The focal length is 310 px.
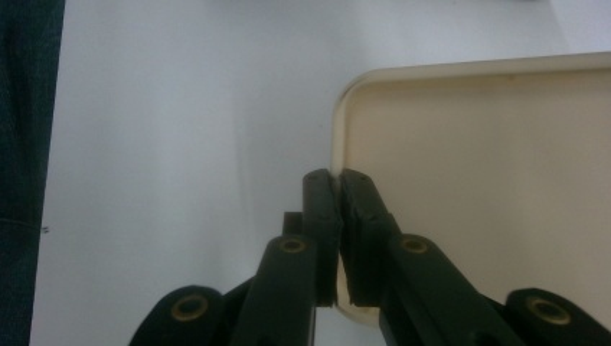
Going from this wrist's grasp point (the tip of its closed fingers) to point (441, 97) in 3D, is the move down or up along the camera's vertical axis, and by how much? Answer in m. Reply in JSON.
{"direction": "up", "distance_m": 0.034}

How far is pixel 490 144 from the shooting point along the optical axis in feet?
0.376

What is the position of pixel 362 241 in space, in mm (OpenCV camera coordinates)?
(14, 16, 75)

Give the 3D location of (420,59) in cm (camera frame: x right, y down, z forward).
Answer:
(8.3, -8.1, 22.4)

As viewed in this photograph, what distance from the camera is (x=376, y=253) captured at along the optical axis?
0.246 ft

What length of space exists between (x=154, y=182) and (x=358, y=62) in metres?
0.147

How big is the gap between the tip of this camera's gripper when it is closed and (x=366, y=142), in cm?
2.5

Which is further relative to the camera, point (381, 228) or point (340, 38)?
point (340, 38)

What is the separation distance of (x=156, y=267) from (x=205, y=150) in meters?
0.065

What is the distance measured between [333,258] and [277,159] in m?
0.110

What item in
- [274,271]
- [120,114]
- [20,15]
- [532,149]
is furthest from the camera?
[20,15]

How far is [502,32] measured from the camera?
0.250 m

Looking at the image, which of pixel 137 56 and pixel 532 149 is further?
pixel 137 56

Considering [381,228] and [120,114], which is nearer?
[381,228]

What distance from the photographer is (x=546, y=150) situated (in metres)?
0.111

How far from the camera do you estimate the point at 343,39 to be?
214 millimetres

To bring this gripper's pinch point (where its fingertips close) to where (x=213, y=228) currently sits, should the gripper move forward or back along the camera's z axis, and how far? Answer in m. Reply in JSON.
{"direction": "forward", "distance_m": 0.052}

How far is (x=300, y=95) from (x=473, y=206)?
118mm

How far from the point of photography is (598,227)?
4.29 inches

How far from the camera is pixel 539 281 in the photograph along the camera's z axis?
11.4 centimetres

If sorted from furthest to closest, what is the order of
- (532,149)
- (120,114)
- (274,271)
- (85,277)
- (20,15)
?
(20,15) → (120,114) → (85,277) → (532,149) → (274,271)

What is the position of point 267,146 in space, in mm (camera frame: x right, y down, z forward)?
(-22, -15, 182)

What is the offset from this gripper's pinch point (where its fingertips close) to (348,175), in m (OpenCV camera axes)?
(0.006, -0.006, -0.007)

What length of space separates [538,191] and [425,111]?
0.164 ft

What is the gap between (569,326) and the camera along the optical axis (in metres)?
0.051

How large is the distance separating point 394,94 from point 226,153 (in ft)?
0.324

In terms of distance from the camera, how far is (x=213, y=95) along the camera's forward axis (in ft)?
0.599
